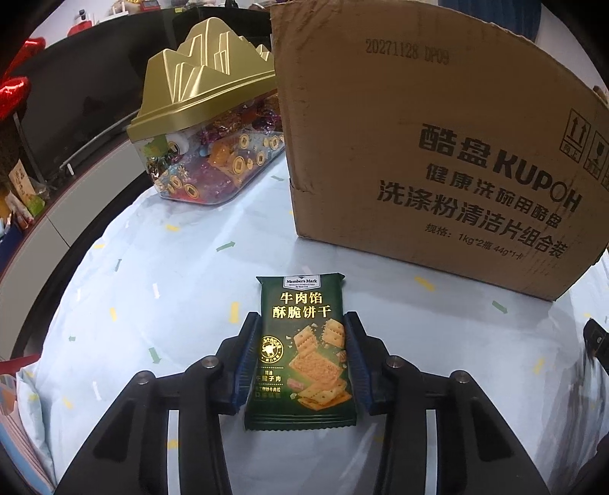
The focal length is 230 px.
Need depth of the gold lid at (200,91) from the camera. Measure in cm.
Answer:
14
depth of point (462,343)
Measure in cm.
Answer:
11
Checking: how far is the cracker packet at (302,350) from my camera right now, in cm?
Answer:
10
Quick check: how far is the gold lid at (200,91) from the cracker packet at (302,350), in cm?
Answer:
20
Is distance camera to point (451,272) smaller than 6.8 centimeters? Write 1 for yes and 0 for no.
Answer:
0
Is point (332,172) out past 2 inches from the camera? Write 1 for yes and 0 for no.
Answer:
1
